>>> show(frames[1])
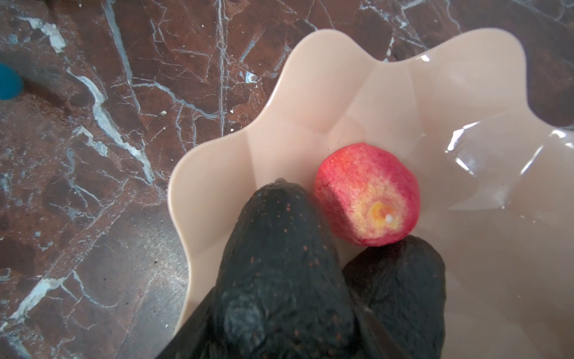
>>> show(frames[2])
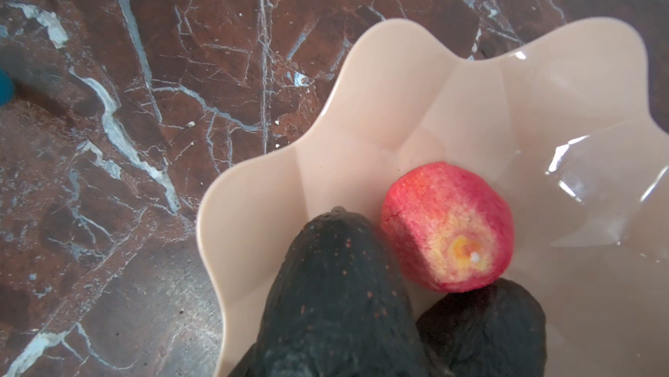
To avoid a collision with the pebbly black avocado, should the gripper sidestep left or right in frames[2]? Left
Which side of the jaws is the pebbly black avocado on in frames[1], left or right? Right
